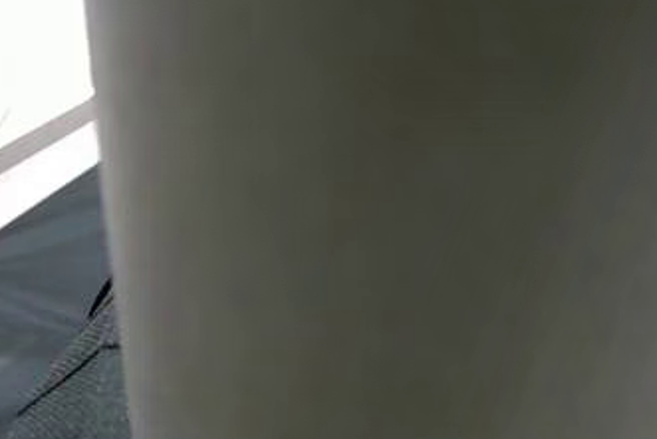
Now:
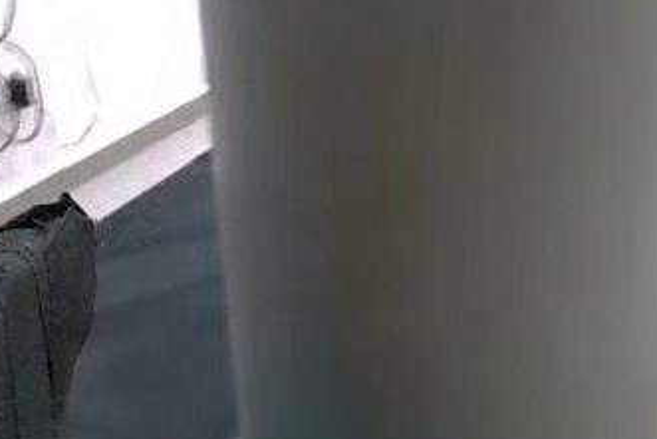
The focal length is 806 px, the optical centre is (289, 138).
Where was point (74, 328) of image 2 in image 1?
on the gripper
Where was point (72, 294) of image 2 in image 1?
on the gripper
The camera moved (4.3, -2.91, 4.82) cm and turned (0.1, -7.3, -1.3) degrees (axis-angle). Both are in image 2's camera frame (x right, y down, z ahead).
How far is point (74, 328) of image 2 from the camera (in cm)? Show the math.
Same point in image 1: it moves with the camera, so can't triangulate
Depth by eye ≈ 9.7 cm
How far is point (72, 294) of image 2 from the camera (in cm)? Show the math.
Same point in image 1: it moves with the camera, so can't triangulate
Depth by eye ≈ 9.6 cm
